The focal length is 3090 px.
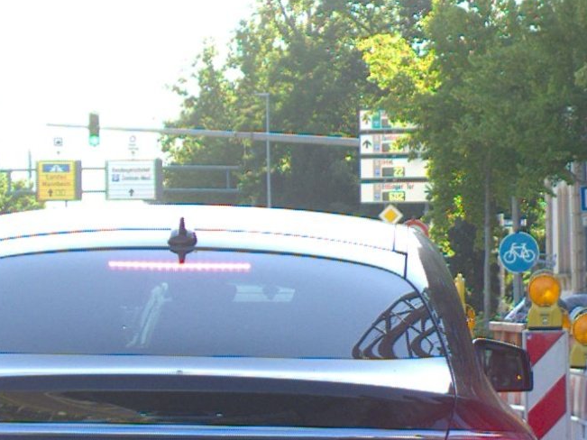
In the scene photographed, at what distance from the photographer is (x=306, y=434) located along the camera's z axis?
697 cm

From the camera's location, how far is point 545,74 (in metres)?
43.2

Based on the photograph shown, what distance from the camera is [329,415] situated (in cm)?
701

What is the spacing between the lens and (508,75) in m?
44.1

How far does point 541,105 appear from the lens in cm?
4294
